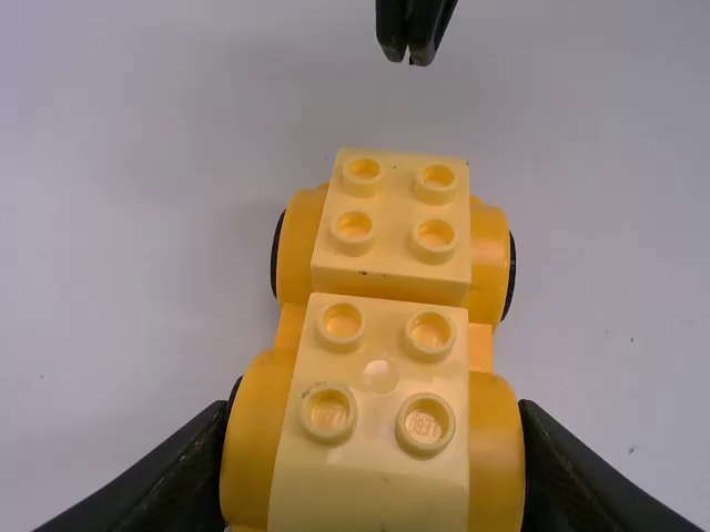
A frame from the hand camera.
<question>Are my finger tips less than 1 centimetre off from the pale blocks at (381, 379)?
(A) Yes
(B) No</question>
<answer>(B) No</answer>
